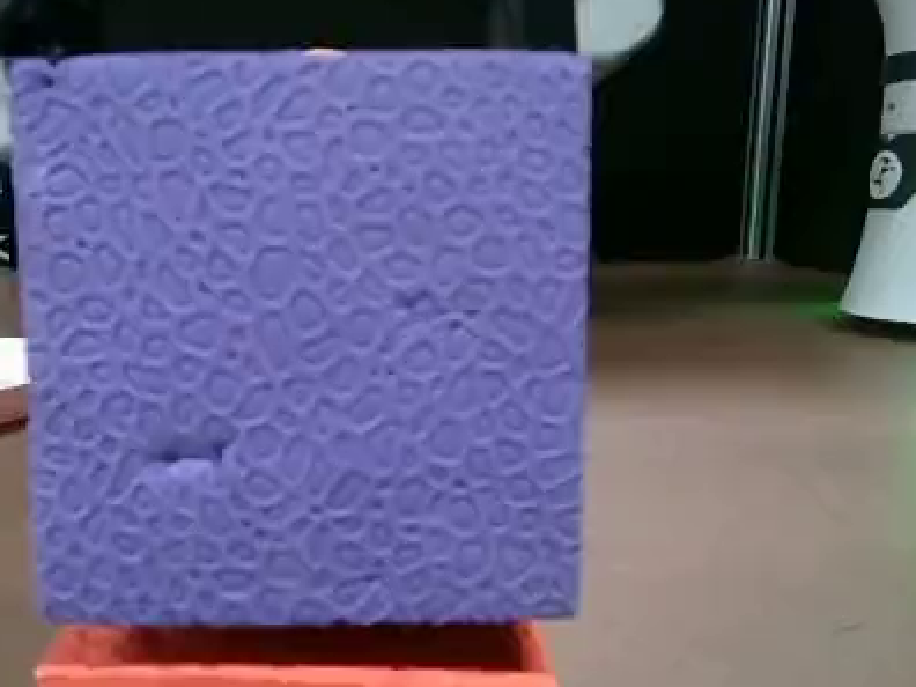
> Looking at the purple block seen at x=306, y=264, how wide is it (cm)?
5.5cm.
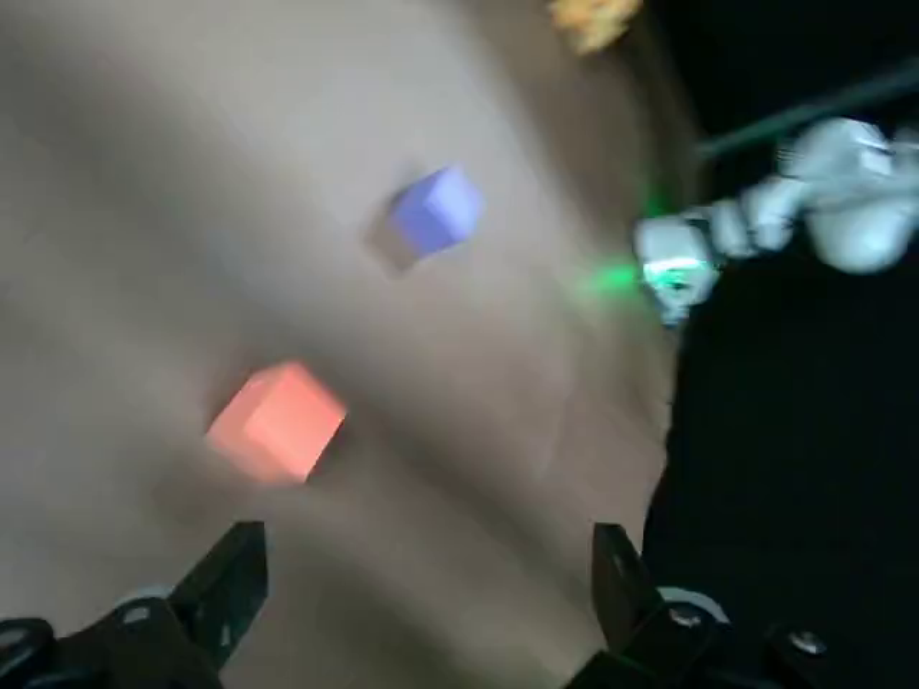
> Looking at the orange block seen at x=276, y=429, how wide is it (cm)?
8.1cm.
